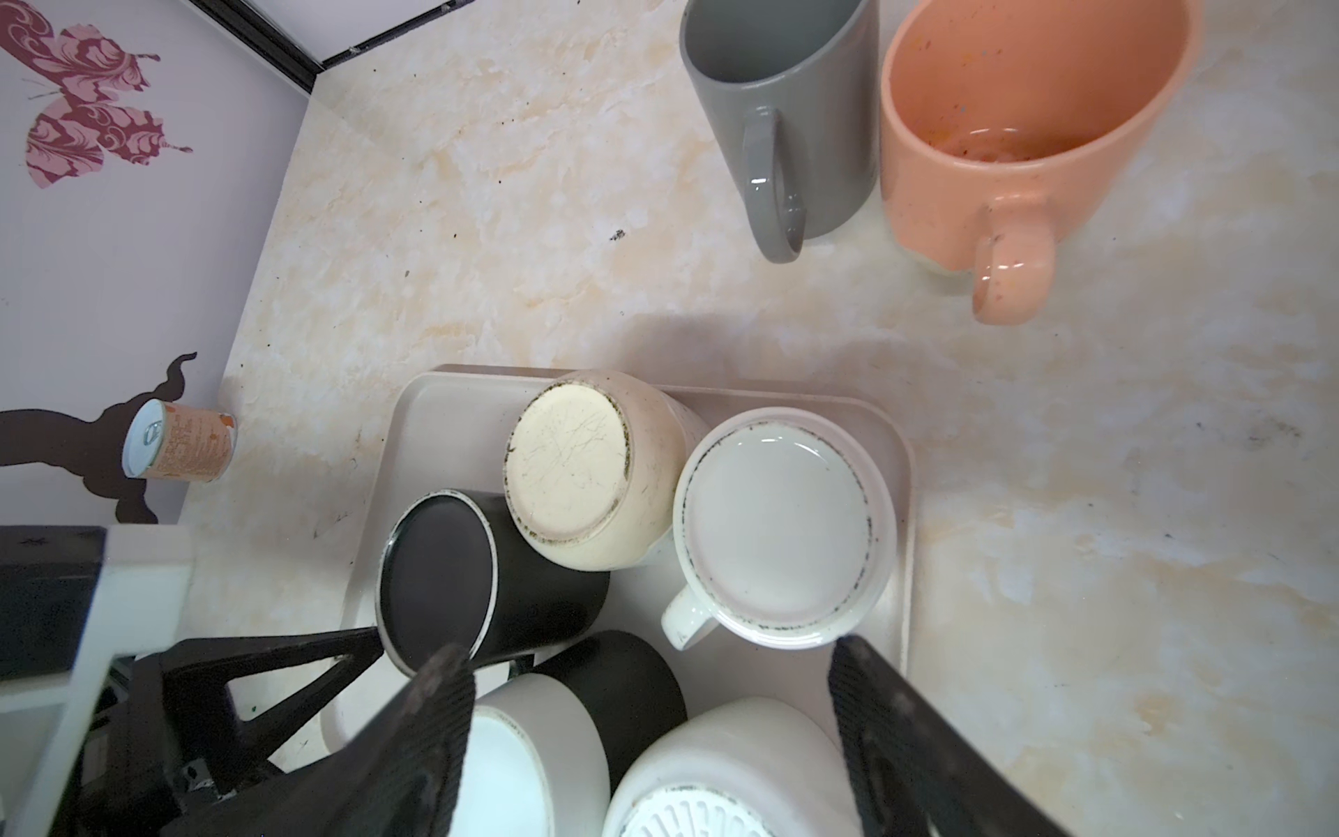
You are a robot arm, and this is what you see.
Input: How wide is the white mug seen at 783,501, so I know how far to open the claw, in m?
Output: 0.080
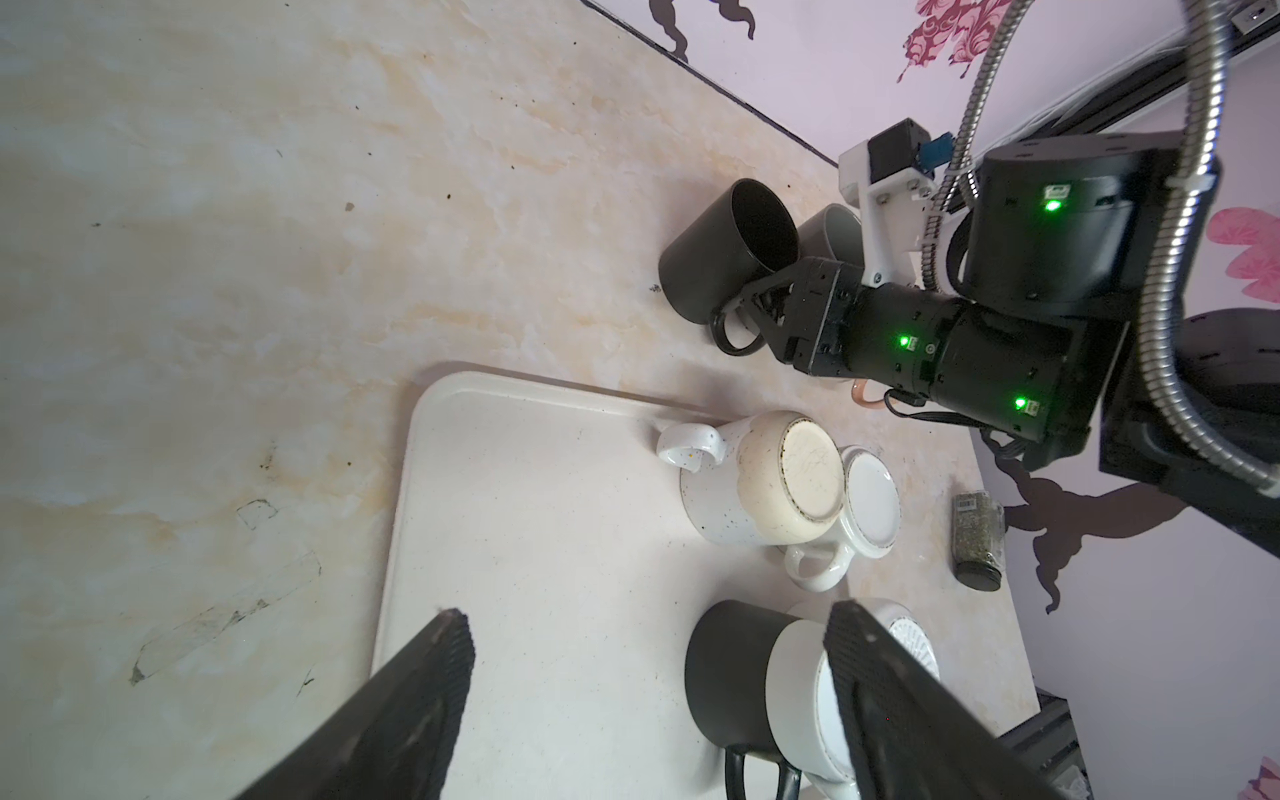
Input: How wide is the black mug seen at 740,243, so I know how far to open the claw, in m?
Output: 0.064
